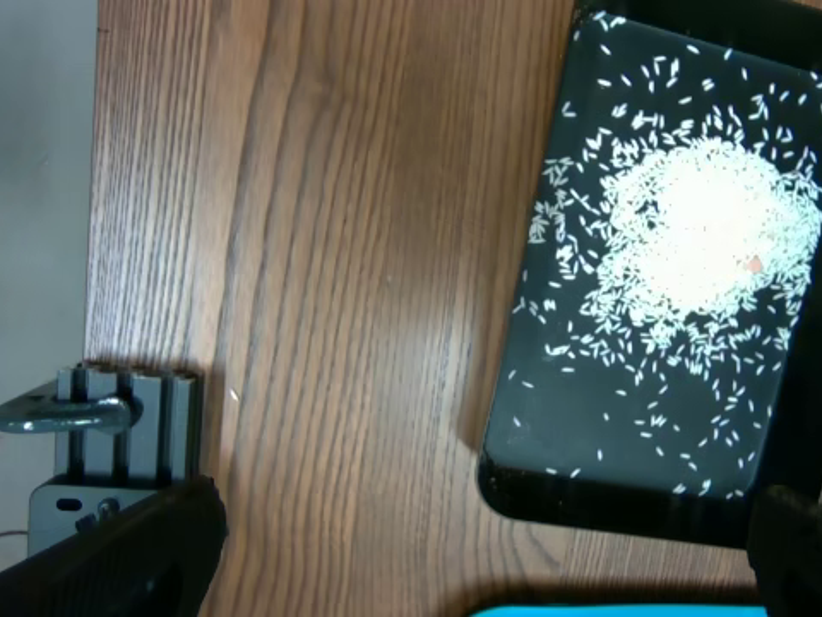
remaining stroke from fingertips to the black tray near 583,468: 174 mm
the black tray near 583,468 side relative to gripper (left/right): right
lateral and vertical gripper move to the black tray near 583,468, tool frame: right by 54 mm, down by 148 mm
